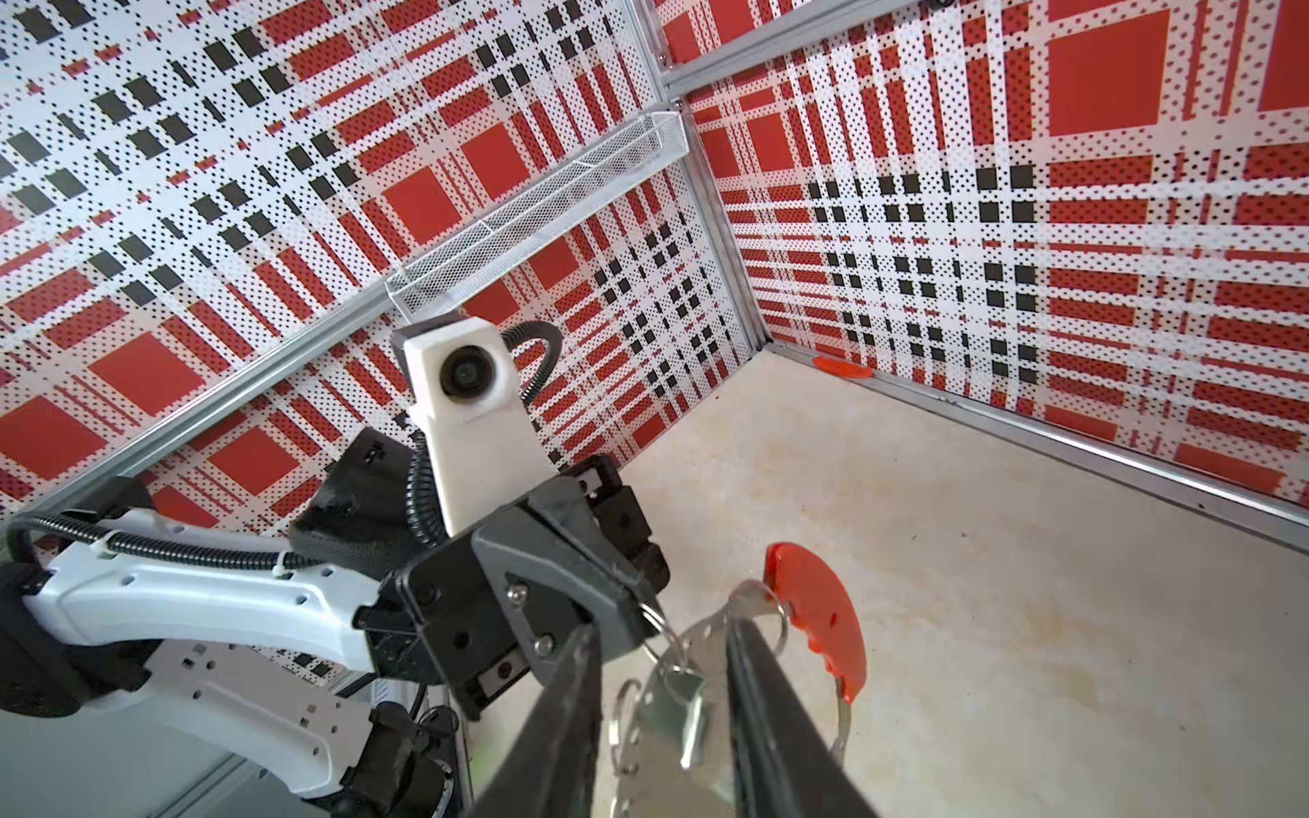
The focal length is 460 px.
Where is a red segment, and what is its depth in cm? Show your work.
Pixel: (252, 458)
Edges: (235, 480), (272, 440)
Size in pixels = sqrt((272 - 235)^2 + (480 - 440)^2) = 54 px
Actual size: about 6.8 cm
Distance = focal length * actual size / size in pixels = 460 * 6.8 / 54 = 57.9 cm
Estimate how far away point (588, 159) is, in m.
0.690
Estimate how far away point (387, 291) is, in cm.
57.3
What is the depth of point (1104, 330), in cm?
45.8
